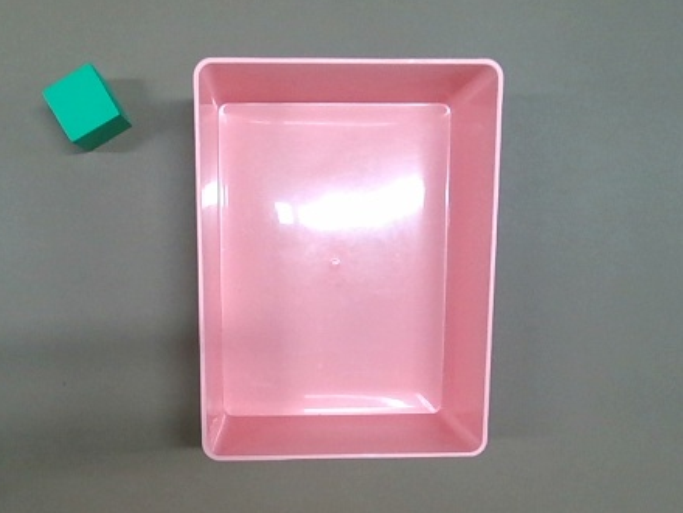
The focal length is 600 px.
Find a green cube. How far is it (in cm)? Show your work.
Position in the image: (86, 106)
Edges: (66, 75), (106, 143)
Size in pixels = √((106 - 66)² + (143 - 75)²) = 79 px
Physical size ≈ 6.4 cm
Distance from the camera = focal length · physical size / size in pixels = 600 · 6.4 / 79 = 48.6 cm
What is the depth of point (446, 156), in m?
0.562
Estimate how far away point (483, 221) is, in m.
0.494
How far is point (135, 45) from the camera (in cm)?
54.3
